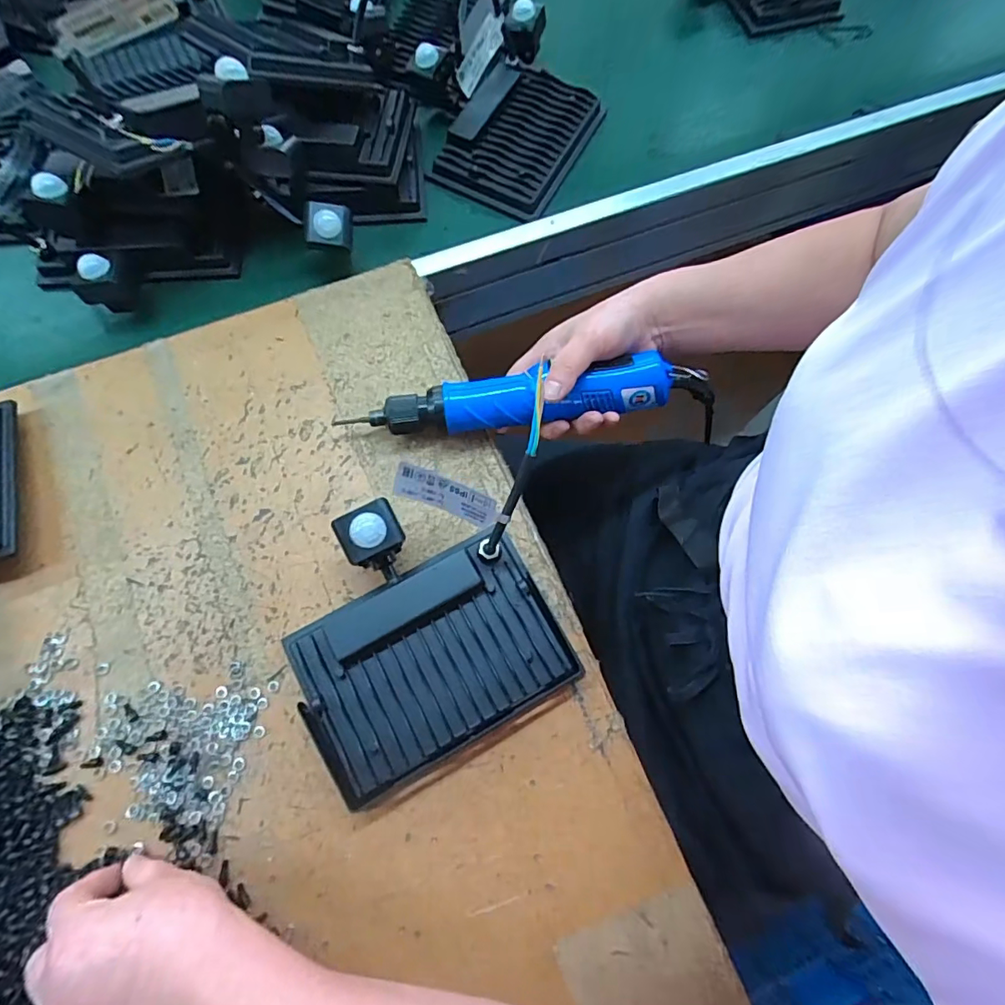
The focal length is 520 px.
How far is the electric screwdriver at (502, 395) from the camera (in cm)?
41.8
